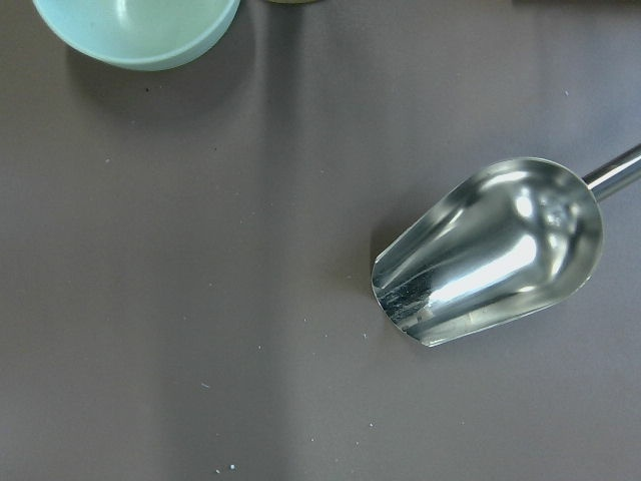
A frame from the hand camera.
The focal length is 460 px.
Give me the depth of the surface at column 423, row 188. about 33.1 cm
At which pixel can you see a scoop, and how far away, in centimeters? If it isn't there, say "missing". column 490, row 251, 30.4 cm
